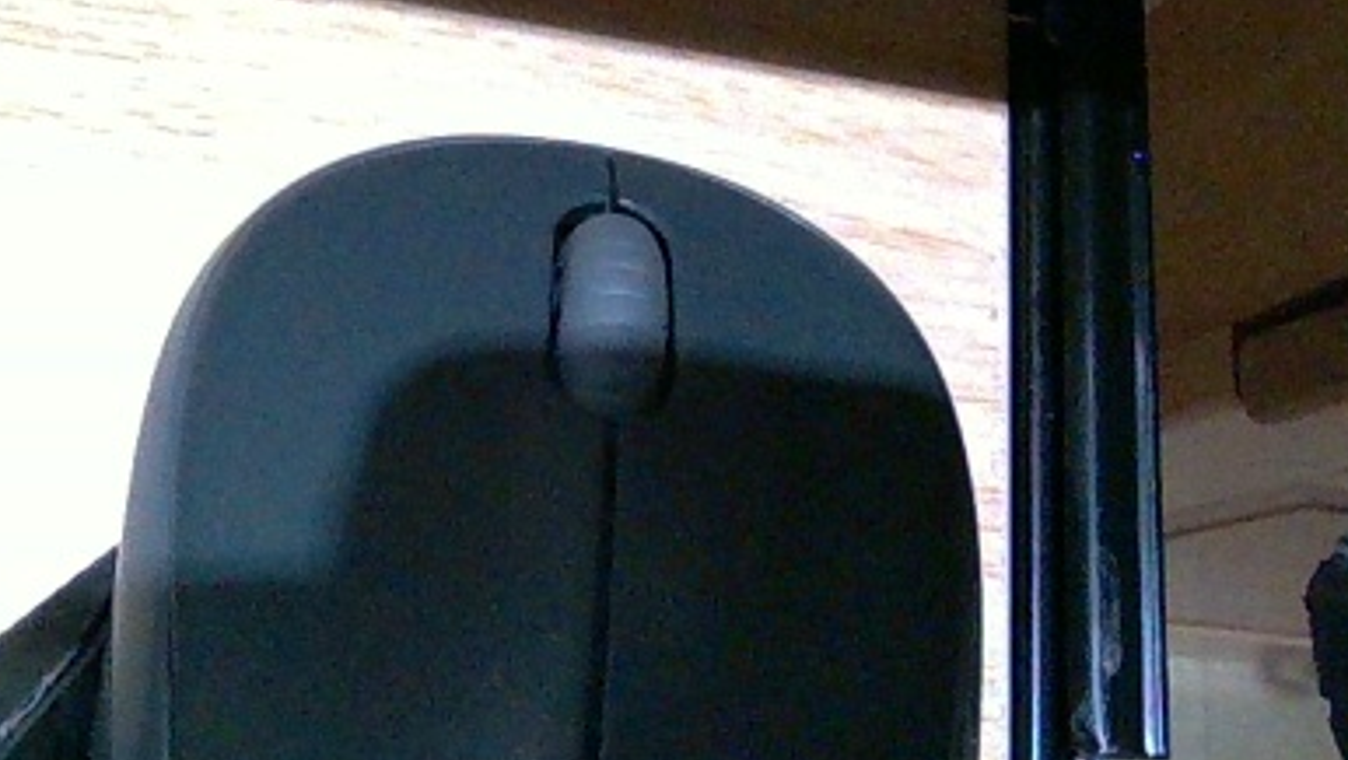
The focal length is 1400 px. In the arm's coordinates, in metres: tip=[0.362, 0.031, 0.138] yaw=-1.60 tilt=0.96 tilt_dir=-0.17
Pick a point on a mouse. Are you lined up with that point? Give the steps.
Mouse: pixel (547, 723)
Spot straight below the gripper: (727, 596)
Gap right in the picture ≈ -0.015 m
Gap up in the picture ≈ -0.011 m
Picture right, in the arm's axes = (cos(yaw), sin(yaw)) = (cos(-1.60), sin(-1.60)) = (-0.029, -1.000)
Picture up, in the arm's axes = (-sin(yaw), cos(yaw)) = (1.000, -0.029)
Move = gap right × picture right + gap up × picture up = -0.015 × (-0.029, -1.000) + (-0.011) × (1.000, -0.029) = (-0.011, 0.015) m
Goal = tip + move = (0.362, 0.031) + (-0.011, 0.015) = (0.351, 0.046) m
Length of the move = √((-0.011)² + 0.015²) = 0.019 m
Lined up (within 0.02 m)? 0.019 < 0.02, so yes
